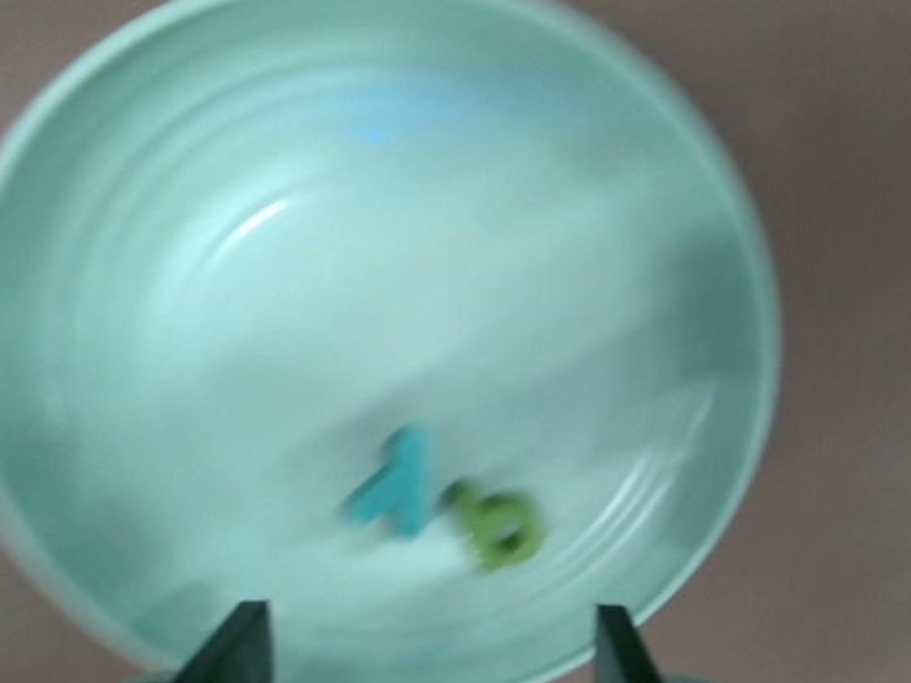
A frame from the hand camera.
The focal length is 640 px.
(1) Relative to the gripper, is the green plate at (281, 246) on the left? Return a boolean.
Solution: True
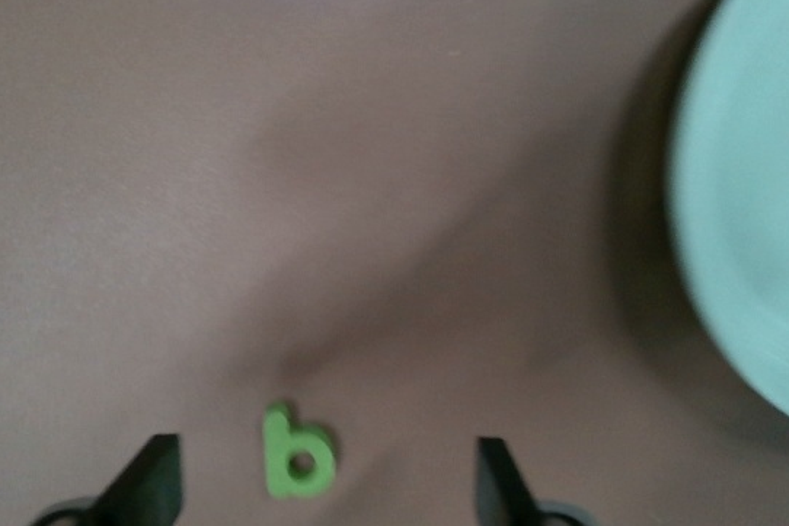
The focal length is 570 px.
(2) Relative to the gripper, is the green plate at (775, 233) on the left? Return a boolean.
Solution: False
